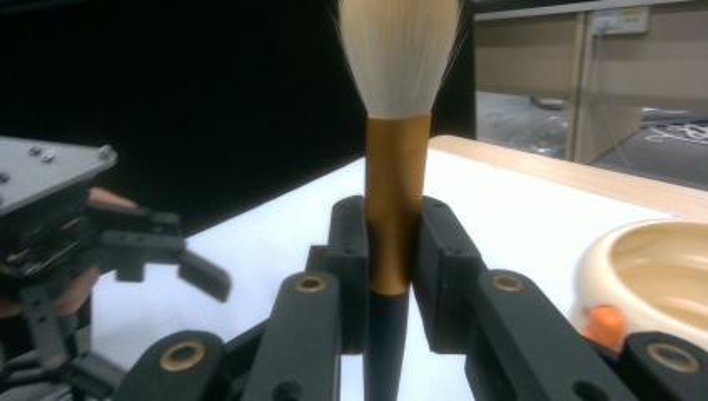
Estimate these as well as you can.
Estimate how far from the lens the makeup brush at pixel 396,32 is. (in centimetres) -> Approximately 7.4 cm.
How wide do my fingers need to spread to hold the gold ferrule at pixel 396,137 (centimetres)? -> Approximately 1.4 cm.
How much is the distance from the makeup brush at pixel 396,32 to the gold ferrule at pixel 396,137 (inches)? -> Approximately 0.9 in.
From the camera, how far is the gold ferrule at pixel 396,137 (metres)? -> Approximately 0.084 m.
